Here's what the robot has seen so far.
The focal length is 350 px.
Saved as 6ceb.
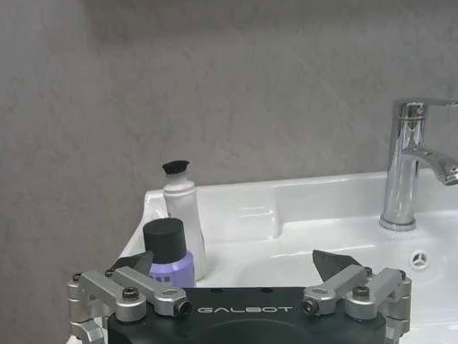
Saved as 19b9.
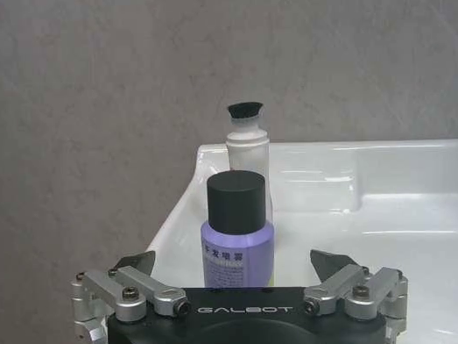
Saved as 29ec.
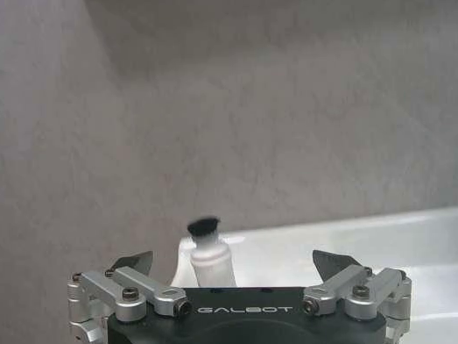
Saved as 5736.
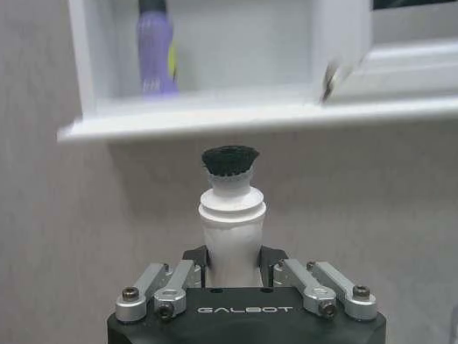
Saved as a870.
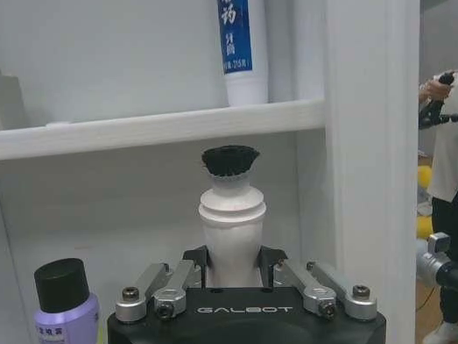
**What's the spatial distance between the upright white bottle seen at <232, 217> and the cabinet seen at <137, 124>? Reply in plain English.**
They're about 81 millimetres apart.

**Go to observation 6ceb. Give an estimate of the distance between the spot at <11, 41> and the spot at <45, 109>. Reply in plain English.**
108 millimetres

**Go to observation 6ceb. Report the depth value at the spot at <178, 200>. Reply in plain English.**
Close to 387 millimetres.

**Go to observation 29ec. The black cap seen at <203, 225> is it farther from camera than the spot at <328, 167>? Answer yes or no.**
No

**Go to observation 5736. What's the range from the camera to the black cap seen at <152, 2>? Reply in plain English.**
I'd estimate 380 millimetres.

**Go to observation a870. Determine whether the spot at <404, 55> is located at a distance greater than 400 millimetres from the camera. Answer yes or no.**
No

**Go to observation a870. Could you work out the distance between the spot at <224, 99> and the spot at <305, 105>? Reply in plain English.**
Around 98 millimetres.

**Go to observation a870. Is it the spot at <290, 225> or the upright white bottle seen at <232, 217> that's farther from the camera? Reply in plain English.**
The spot at <290, 225> is deeper.

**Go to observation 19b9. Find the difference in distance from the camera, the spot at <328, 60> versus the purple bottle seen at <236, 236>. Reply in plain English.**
It's 253 millimetres deeper.

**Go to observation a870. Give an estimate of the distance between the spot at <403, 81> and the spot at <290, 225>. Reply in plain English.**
Approximately 157 millimetres.

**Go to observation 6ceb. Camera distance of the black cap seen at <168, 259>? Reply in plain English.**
That's 269 millimetres.

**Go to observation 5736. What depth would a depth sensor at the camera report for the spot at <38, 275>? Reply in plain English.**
531 millimetres.

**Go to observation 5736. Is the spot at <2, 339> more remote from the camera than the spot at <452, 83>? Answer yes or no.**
Yes

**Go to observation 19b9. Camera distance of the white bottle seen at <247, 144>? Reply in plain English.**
Approximately 298 millimetres.

